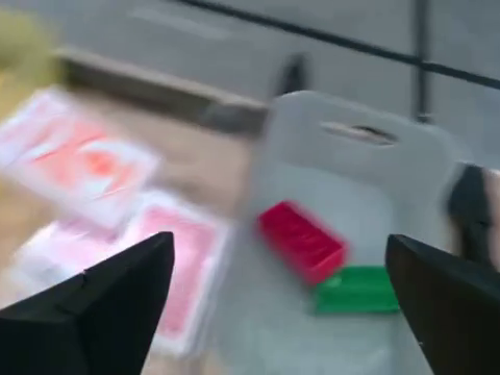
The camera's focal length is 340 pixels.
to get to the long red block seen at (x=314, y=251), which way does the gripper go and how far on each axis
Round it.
The fingertips will meet the long red block seen at (x=314, y=251) after a gripper-frame move of 3 cm right, 6 cm down and 10 cm forward.
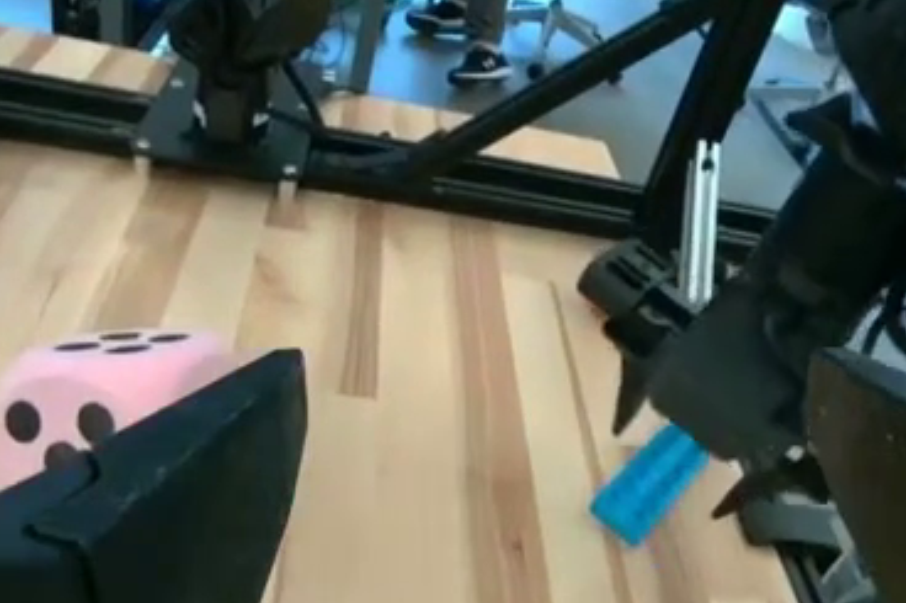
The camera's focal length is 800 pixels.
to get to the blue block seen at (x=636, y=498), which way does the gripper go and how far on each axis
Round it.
The fingertips will meet the blue block seen at (x=636, y=498) after a gripper-frame move of 7 cm right, 23 cm down and 28 cm forward.
